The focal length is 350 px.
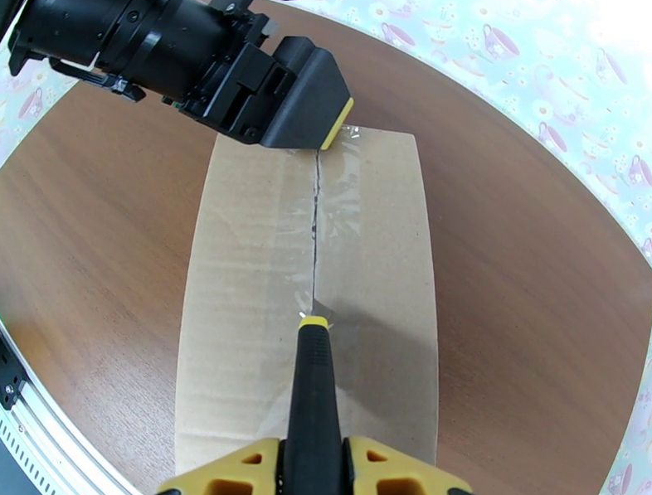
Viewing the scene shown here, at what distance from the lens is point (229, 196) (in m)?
0.18

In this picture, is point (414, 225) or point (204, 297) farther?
point (414, 225)

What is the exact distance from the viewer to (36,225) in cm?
33.6

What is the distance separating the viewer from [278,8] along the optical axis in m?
0.53

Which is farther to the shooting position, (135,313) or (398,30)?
(398,30)

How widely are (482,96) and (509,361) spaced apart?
1.442ft

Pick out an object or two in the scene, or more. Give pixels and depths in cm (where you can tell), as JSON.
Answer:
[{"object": "box", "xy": [245, 284], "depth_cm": 16.1}, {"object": "black-handled knife", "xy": [312, 391]}]

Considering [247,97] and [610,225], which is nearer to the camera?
[247,97]

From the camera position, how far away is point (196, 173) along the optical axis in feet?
1.25

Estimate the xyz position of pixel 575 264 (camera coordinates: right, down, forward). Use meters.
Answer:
(0.355, 0.016, 0.396)

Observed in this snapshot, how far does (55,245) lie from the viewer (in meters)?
0.33

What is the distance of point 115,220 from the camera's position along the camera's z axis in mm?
350

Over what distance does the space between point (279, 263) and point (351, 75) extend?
1.312 ft

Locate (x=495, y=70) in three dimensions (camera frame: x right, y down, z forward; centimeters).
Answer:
(27.8, -29.6, 46.2)

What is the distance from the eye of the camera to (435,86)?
479 millimetres

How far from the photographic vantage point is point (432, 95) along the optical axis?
469 mm

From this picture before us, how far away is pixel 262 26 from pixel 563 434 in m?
0.50

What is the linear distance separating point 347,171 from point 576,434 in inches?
17.39
